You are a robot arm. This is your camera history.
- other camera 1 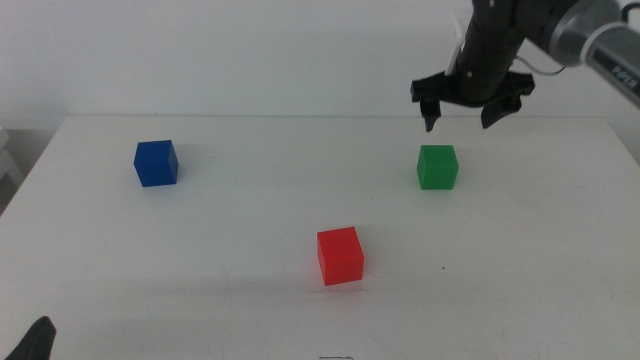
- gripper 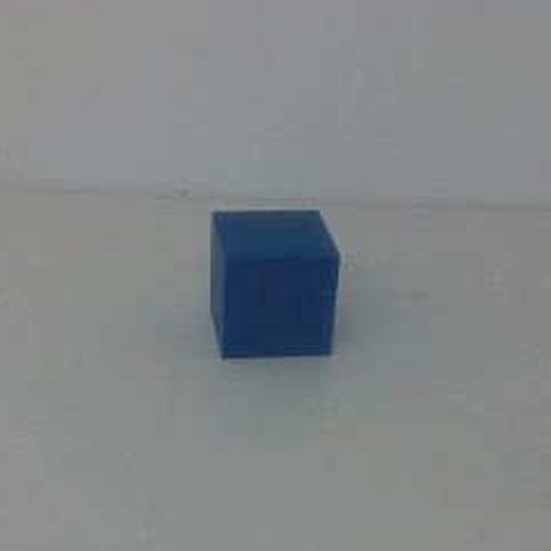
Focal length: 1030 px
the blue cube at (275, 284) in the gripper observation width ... 5.6 centimeters.
